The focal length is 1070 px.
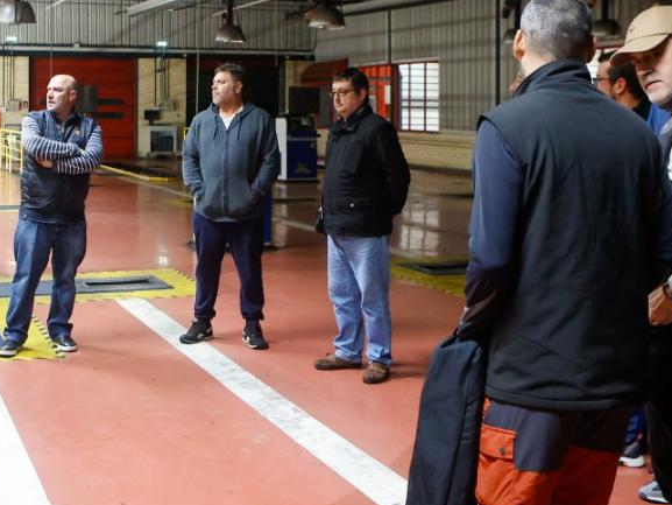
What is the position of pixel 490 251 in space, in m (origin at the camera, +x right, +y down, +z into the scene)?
(0.34, 0.00, 2.39)

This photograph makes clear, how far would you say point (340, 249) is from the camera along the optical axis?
20.1 feet

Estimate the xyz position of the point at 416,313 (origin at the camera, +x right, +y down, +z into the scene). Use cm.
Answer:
(61, 46, 814)

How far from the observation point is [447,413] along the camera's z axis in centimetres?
247

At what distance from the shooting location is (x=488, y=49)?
23.5 m

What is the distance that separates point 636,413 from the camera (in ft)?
16.0

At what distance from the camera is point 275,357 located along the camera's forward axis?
6585 millimetres

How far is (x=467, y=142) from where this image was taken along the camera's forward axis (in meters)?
24.2

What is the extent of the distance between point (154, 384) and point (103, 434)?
0.95 m

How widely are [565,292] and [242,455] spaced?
2622 millimetres

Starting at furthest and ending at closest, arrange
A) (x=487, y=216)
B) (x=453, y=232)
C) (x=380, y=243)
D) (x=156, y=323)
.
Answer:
(x=453, y=232)
(x=156, y=323)
(x=380, y=243)
(x=487, y=216)

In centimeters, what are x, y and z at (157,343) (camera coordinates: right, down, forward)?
(-117, 60, 696)

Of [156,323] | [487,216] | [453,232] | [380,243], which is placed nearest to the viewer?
[487,216]

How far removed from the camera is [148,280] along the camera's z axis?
9.44 m

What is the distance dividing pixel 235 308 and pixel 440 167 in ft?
58.2

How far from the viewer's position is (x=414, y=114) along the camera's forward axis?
88.8 ft

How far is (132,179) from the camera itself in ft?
71.1

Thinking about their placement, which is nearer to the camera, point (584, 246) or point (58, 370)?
point (584, 246)

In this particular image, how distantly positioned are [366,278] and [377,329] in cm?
31

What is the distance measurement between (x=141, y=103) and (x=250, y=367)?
25.1 meters

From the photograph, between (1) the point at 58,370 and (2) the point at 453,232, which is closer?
(1) the point at 58,370

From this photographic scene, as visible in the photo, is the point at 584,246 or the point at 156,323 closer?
the point at 584,246

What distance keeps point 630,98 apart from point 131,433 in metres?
2.71
